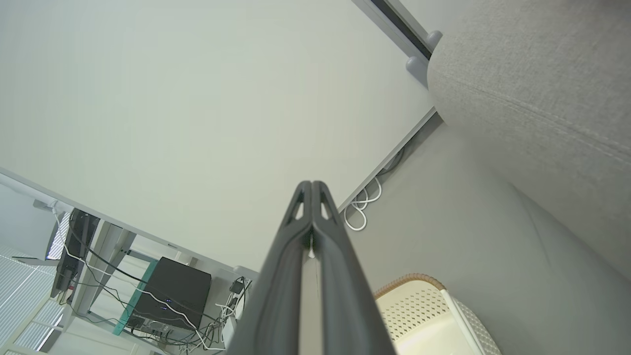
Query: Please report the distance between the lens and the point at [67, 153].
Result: about 26.8 inches
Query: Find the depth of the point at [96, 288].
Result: about 47.8 inches
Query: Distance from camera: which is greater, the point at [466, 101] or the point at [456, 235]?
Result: the point at [456, 235]
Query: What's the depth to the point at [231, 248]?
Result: about 36.5 inches
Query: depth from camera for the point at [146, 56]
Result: about 22.9 inches
